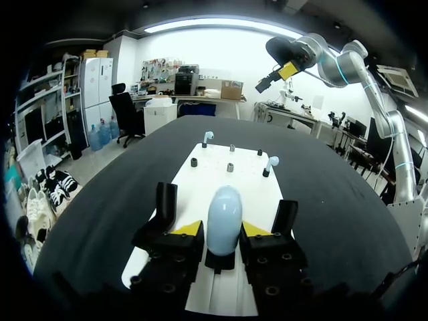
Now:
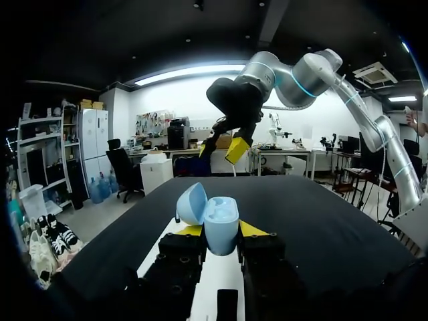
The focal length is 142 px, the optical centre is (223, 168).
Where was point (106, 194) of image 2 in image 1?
[106, 141]
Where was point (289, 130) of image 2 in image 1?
[301, 95]
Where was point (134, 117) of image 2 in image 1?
[141, 63]
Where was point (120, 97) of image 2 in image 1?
[126, 44]
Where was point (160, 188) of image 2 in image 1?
[175, 122]
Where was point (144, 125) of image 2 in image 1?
[150, 71]
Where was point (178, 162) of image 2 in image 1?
[183, 107]
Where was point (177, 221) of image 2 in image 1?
[203, 146]
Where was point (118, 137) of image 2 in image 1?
[123, 82]
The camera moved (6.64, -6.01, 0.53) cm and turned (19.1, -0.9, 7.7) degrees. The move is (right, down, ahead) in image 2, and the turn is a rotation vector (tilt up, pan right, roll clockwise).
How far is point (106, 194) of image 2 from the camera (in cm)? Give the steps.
In image 1: (106, 141)
Lens distortion: too large to triangulate
Depth by eye ≈ 204.2 cm
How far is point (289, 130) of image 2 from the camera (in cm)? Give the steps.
In image 1: (301, 95)
Lens distortion: too large to triangulate
Depth by eye ≈ 279.3 cm
